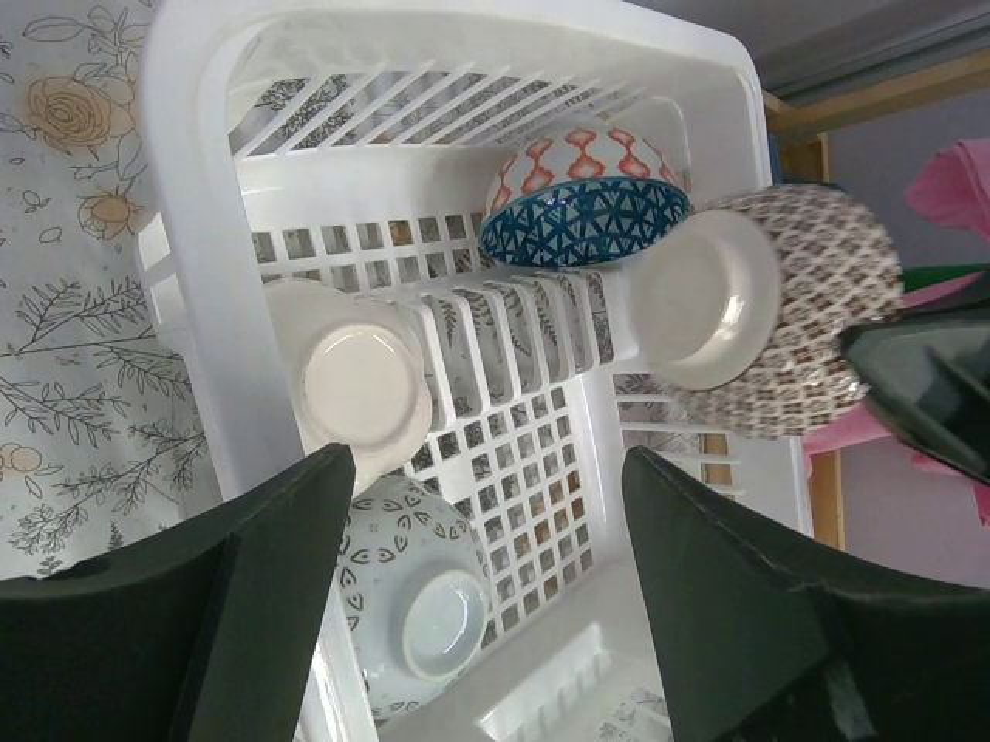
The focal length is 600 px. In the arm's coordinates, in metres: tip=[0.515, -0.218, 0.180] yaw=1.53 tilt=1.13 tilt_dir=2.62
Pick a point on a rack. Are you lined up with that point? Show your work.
Rack: pixel (201, 279)
Spot straight below the gripper: (228, 436)
Gap right in the picture ≈ -0.061 m
Gap up in the picture ≈ 0.039 m
Picture right, in the arm's axes = (cos(yaw), sin(yaw)) = (cos(1.53), sin(1.53)) = (0.041, 0.999)
Picture up, in the arm's axes = (-sin(yaw), cos(yaw)) = (-0.999, 0.041)
Move = gap right × picture right + gap up × picture up = -0.061 × (0.041, 0.999) + 0.039 × (-0.999, 0.041) = (-0.041, -0.059) m
Goal = tip + move = (0.515, -0.218) + (-0.041, -0.059) = (0.474, -0.277) m
Length of the move = √((-0.041)² + (-0.059)²) = 0.072 m
Lined up (within 0.02 m)? 0.072 ≥ 0.02, so no
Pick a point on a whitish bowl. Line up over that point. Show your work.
Whitish bowl: pixel (362, 387)
Spot straight below the gripper: (228, 436)
Gap right in the picture ≈ 0.024 m
Gap up in the picture ≈ 0.021 m
Picture right, in the arm's axes = (cos(yaw), sin(yaw)) = (cos(1.53), sin(1.53)) = (0.041, 0.999)
Picture up, in the arm's axes = (-sin(yaw), cos(yaw)) = (-0.999, 0.041)
Move = gap right × picture right + gap up × picture up = 0.024 × (0.041, 0.999) + 0.021 × (-0.999, 0.041) = (-0.020, 0.025) m
Goal = tip + move = (0.515, -0.218) + (-0.020, 0.025) = (0.495, -0.193) m
Length of the move = √((-0.020)² + 0.025²) = 0.032 m
Lined up already (within 0.02 m)? 0.032 ≥ 0.02, so no
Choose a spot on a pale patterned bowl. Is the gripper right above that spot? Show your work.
Pale patterned bowl: pixel (412, 595)
Spot straight below the gripper: (228, 436)
Gap right in the picture ≈ 0.054 m
Gap up in the picture ≈ -0.067 m
Picture right, in the arm's axes = (cos(yaw), sin(yaw)) = (cos(1.53), sin(1.53)) = (0.041, 0.999)
Picture up, in the arm's axes = (-sin(yaw), cos(yaw)) = (-0.999, 0.041)
Move = gap right × picture right + gap up × picture up = 0.054 × (0.041, 0.999) + (-0.067) × (-0.999, 0.041) = (0.069, 0.051) m
Goal = tip + move = (0.515, -0.218) + (0.069, 0.051) = (0.584, -0.167) m
Length of the move = √(0.069² + 0.051²) = 0.086 m
Lined up (within 0.02 m)? 0.086 ≥ 0.02, so no
